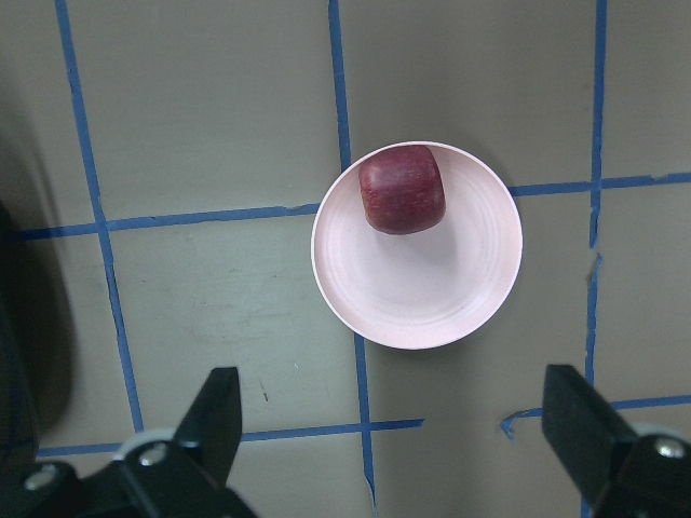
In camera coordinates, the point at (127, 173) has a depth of 47.3 centimetres.
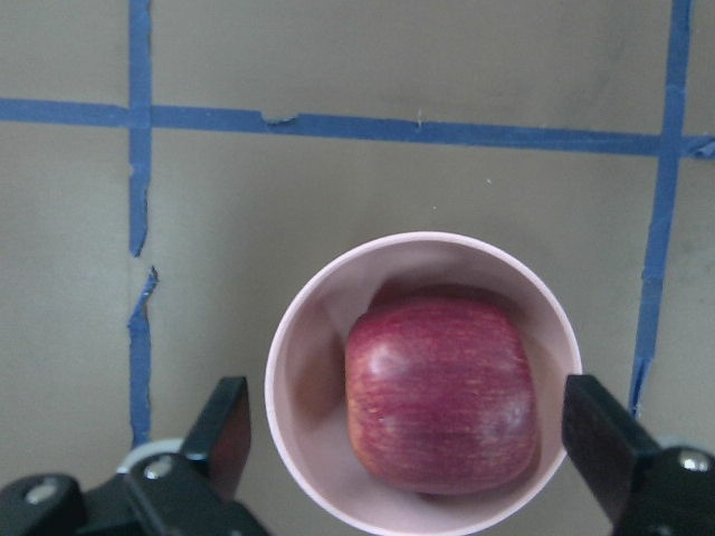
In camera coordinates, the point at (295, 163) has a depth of 23.7 centimetres.
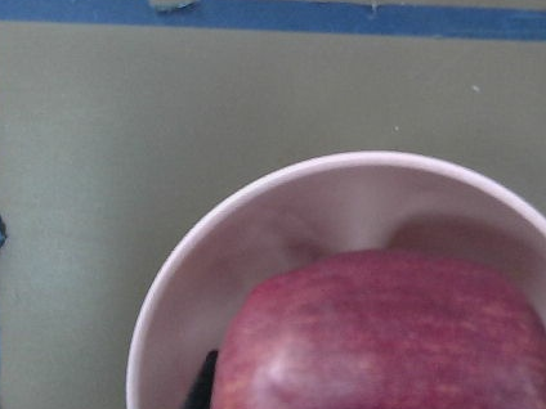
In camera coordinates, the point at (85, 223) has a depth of 20.3 centimetres.
